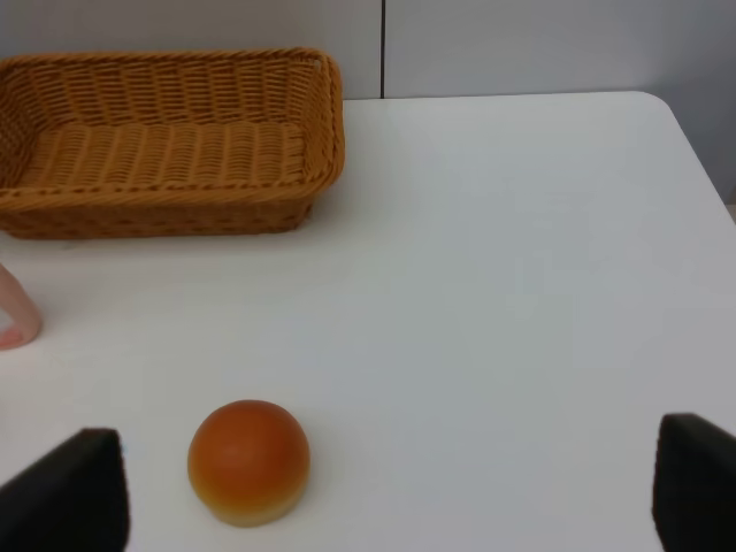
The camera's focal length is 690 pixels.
For my lab report, what is the width of the peach at [248, 460]? Report lengths in mm.
66 mm
